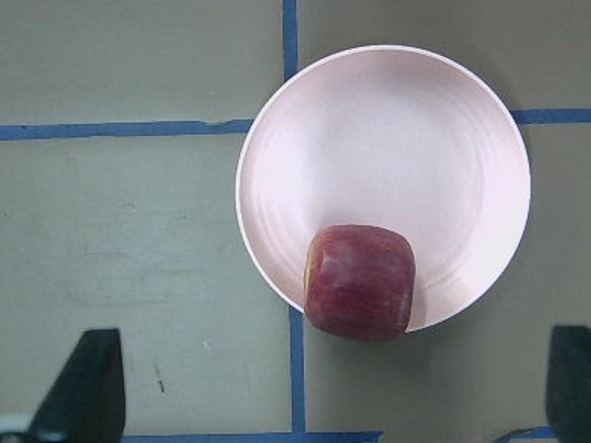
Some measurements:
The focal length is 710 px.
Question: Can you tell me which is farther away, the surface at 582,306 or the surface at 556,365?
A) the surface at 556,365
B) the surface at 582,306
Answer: B

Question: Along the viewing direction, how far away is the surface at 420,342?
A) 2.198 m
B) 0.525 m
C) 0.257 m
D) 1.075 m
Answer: B

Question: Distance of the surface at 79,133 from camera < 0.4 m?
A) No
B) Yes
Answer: A

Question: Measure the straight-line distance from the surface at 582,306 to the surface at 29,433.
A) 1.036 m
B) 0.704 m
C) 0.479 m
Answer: C

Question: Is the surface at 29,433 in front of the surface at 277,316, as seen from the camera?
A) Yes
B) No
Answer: A

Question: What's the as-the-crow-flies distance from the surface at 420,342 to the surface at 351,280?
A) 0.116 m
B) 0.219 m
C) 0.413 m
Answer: A

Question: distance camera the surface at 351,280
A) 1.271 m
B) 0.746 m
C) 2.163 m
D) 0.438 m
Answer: D

